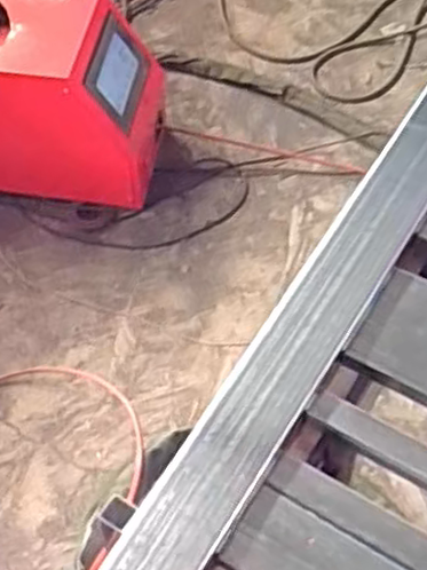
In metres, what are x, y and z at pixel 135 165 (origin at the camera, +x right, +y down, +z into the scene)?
(-0.156, -0.237, 1.621)

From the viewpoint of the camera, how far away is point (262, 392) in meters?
0.52

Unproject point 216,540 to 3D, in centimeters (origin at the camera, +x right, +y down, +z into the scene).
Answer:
(0.1, 14.9, 47.7)

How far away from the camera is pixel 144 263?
162.9cm

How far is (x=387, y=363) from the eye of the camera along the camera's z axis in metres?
0.55

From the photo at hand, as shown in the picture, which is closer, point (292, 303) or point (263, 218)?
point (292, 303)

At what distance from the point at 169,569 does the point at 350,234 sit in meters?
0.26

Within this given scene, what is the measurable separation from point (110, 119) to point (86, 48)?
0.467 feet

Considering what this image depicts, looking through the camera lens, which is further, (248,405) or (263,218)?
(263,218)

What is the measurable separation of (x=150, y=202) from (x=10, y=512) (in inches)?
28.04

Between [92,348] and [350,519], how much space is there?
3.525 feet

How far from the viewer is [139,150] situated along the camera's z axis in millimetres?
1618

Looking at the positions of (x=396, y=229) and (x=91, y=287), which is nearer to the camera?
(x=396, y=229)

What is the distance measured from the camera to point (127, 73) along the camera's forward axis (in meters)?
1.59

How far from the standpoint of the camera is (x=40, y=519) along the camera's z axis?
4.402 feet

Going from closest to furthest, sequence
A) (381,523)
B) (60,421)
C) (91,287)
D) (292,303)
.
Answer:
(381,523) → (292,303) → (60,421) → (91,287)

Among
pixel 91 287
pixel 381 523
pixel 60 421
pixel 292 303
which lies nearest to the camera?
pixel 381 523

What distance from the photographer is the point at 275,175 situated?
173.1cm

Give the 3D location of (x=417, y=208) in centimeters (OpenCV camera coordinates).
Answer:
(14.1, -5.3, 59.6)

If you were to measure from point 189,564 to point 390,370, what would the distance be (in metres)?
0.18

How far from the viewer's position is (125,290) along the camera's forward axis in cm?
158.5

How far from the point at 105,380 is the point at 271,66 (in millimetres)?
867

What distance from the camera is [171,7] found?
204.6 centimetres
